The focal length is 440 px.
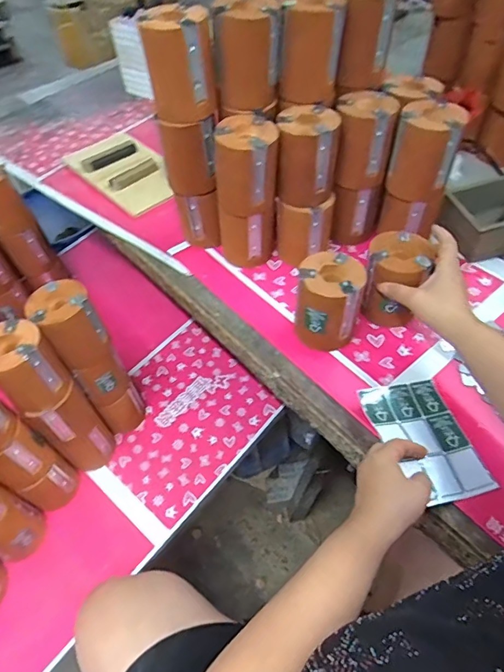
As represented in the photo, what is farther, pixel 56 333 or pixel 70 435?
pixel 70 435

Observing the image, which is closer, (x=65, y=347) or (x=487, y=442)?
(x=487, y=442)

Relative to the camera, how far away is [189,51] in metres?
0.484

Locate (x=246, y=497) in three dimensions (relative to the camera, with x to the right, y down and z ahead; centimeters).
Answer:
(-1.3, 41.6, 113.0)

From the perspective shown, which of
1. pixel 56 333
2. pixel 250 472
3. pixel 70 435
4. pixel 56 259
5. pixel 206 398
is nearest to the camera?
pixel 56 333

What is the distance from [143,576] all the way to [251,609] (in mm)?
553

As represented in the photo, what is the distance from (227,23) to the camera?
0.487 m

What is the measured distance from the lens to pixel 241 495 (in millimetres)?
1129

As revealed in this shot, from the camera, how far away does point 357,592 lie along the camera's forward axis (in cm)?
33.0

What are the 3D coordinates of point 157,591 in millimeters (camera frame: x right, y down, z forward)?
(-115, 311, 534)

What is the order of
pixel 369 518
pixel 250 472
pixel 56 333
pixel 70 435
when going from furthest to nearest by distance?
pixel 250 472, pixel 70 435, pixel 56 333, pixel 369 518

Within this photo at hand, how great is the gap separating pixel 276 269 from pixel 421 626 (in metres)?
0.499

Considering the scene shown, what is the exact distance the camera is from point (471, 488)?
1.471 ft

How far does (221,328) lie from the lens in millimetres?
619

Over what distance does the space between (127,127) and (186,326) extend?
17.41 inches

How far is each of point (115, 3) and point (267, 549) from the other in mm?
1717

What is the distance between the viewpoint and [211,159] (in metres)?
0.582

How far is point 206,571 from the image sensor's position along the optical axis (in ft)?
3.362

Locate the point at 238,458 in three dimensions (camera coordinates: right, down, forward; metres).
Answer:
(-0.023, 0.204, 0.732)

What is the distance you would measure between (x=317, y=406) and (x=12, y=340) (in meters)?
0.378

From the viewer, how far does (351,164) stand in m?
0.593

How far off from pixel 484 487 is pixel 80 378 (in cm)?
53.2

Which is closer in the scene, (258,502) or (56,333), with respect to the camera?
(56,333)
